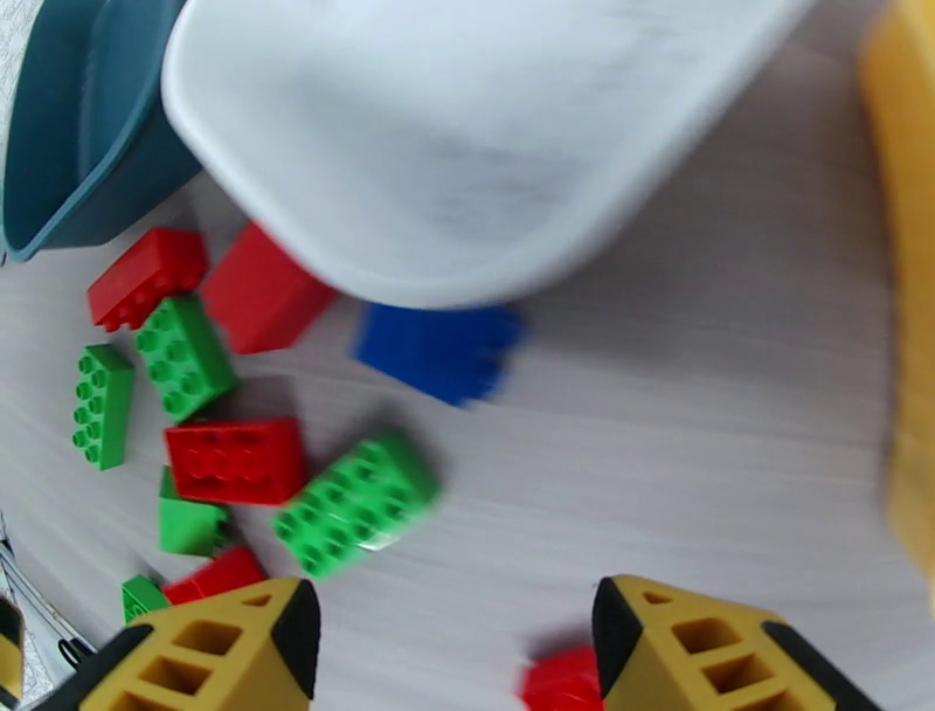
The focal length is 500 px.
Rotate the picture so its right edge becomes the top. Is the long green brick at x=105, y=386 now below or above the blue lego at x=449, y=353?
A) below
B) above
Answer: A)
Would you be wrong to say the long green brick at x=105, y=386 is in neither the centre nor the left of the picture?
A) yes
B) no
Answer: A)
If I tell someone to run a cable straight from the camera to one object, which needs less cable, the long green brick at x=105, y=386 or the blue lego at x=449, y=353?
A) the blue lego
B) the long green brick
Answer: A)
